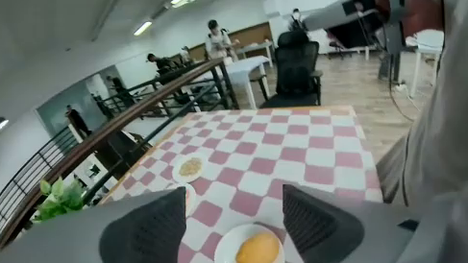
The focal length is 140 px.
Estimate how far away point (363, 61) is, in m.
2.790
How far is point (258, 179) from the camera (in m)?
0.418
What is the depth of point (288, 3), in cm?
337.3
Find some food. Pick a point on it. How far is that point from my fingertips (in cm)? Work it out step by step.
Where the fingertips would meet: pixel (242, 183), depth ≈ 11.0 cm
Food: pixel (192, 165), depth ≈ 54.2 cm
Ahead = object depth - fingertip depth = 54.2 - 11.0 = 43.2 cm
Right of the fingertips ≈ -16.5 cm
Down from the fingertips ≈ 13.9 cm
Straight-line distance = sqrt(ahead^2 + right^2 + down^2) = sqrt(43.2^2 + (-16.5)^2 + 13.9^2) = 48.3 cm
